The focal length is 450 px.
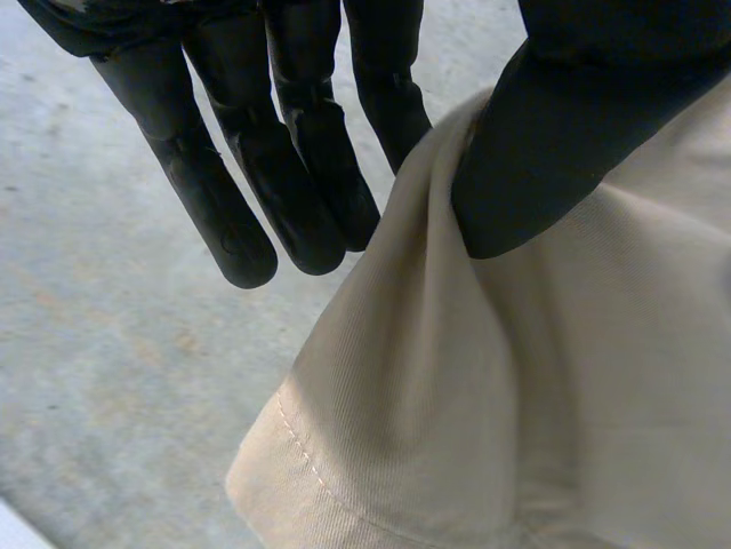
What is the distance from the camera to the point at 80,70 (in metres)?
0.674

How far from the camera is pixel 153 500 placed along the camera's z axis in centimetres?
65.9

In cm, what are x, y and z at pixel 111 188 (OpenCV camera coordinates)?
(-38.6, -13.7, 67.4)

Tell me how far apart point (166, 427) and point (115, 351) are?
0.135m

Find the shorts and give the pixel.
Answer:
[514,390]

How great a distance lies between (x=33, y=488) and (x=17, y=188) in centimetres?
43.0

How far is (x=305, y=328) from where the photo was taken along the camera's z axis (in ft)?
2.381

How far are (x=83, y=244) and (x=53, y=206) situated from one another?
0.228ft

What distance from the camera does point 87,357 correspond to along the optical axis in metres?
0.652

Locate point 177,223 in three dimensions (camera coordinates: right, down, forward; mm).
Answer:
(-292, -85, 692)

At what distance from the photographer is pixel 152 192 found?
0.686m

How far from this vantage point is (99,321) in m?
0.658

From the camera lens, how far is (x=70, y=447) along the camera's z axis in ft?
2.098

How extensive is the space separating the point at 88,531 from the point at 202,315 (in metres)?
0.344

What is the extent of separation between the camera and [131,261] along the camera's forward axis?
673 mm
